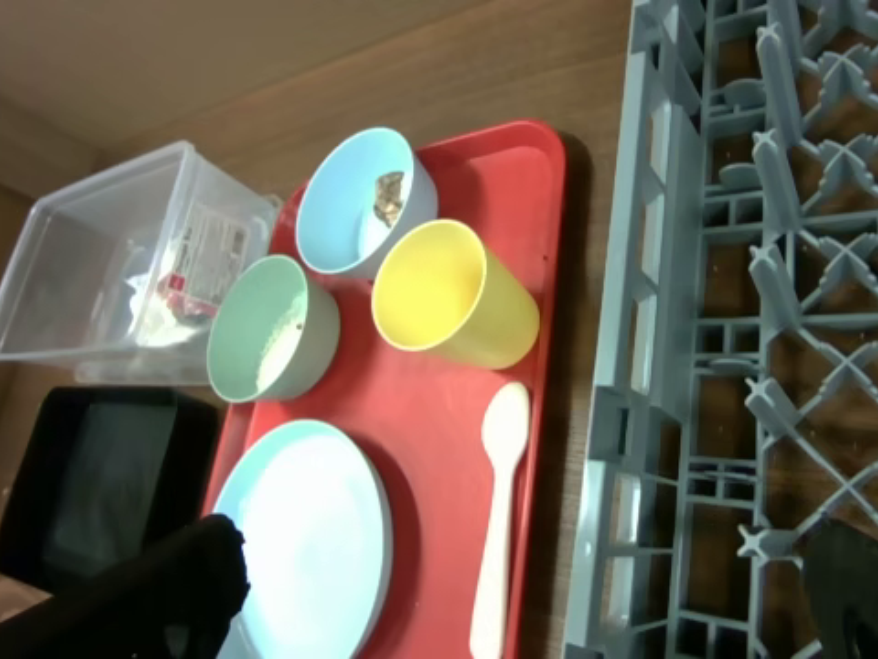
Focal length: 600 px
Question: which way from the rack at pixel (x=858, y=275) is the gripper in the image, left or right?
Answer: Left.

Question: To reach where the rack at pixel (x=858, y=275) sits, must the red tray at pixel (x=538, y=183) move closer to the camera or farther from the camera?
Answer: Closer.

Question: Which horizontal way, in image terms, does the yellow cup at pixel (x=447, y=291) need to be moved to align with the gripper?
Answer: Right.

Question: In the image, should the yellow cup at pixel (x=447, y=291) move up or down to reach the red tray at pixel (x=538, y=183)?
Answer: Up.

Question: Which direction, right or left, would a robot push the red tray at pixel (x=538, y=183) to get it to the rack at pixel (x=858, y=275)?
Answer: Right.

